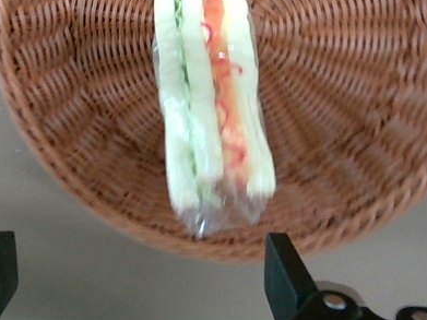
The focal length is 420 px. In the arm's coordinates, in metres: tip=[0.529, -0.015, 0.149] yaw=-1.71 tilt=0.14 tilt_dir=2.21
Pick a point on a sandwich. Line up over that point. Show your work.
Sandwich: at (212, 86)
Going straight down, the gripper lands at: (177, 121)
Offset right in the image ≈ 0.026 m
Offset up in the image ≈ 0.047 m
Image right, in the arm's axes = (cos(yaw), sin(yaw)) = (cos(-1.71), sin(-1.71)) = (-0.139, -0.990)
Image up, in the arm's axes = (-sin(yaw), cos(yaw)) = (0.990, -0.139)
Move = offset right * image right + offset up * image up = 0.026 * (-0.139, -0.990) + 0.047 * (0.990, -0.139) = (0.043, -0.032) m
Target = tip + move = (0.529, -0.015) + (0.043, -0.032) = (0.572, -0.047) m
Distance to move = sqrt(0.043^2 + (-0.032)^2) = 0.054 m
Lined up to begin with (within 0.02 m)? 0.054 >= 0.02, so no
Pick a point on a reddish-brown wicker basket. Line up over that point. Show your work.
Reddish-brown wicker basket: at (53, 119)
Going straight down, the gripper lands at: (177, 121)
Offset right in the image ≈ -0.077 m
Offset up in the image ≈ 0.011 m
Image right, in the arm's axes = (cos(yaw), sin(yaw)) = (cos(-1.71), sin(-1.71)) = (-0.139, -0.990)
Image up, in the arm's axes = (-sin(yaw), cos(yaw)) = (0.990, -0.139)
Move = offset right * image right + offset up * image up = -0.077 * (-0.139, -0.990) + 0.011 * (0.990, -0.139) = (0.022, 0.075) m
Target = tip + move = (0.529, -0.015) + (0.022, 0.075) = (0.551, 0.060) m
Distance to move = sqrt(0.022^2 + 0.075^2) = 0.078 m
Lined up to begin with (within 0.02 m)? 0.078 >= 0.02, so no
